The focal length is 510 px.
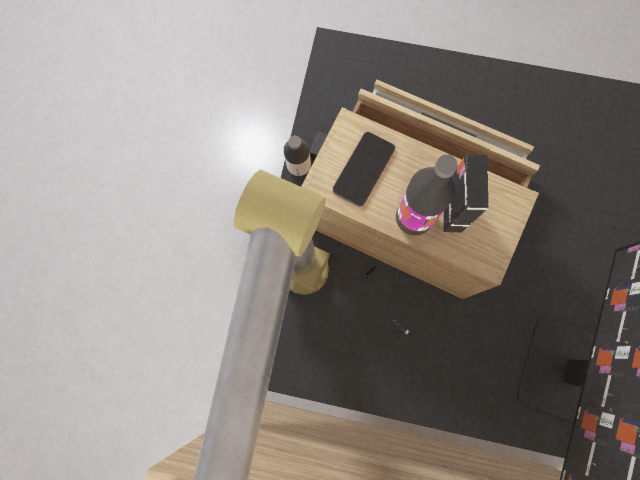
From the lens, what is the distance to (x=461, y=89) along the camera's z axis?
54.30 inches

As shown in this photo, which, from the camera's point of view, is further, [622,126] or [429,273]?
[622,126]

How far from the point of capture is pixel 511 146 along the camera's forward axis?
1.225 m

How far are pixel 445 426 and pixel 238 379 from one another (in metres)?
0.722

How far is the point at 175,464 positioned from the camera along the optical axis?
82.7cm

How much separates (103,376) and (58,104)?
44.45 inches

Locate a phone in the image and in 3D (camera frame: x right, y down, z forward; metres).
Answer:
[363,169], at (0.088, -0.143, 1.039)

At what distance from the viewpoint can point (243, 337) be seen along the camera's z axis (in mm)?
667

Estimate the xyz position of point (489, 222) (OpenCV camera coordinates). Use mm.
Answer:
(338, -35, 1018)

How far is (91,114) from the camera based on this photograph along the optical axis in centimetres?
210.8

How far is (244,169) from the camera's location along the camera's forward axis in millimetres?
2041

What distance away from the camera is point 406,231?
39.53 inches

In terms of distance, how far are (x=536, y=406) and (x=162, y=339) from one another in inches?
51.48

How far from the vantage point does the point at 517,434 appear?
47.04 inches

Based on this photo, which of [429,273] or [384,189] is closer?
[384,189]

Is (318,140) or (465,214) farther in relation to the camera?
(318,140)

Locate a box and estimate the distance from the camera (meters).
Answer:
(468, 193), 0.842 meters

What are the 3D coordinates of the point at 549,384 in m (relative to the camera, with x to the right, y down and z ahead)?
(0.542, 0.341, 1.206)

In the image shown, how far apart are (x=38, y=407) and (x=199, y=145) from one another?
115.1cm

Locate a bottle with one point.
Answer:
(427,196)
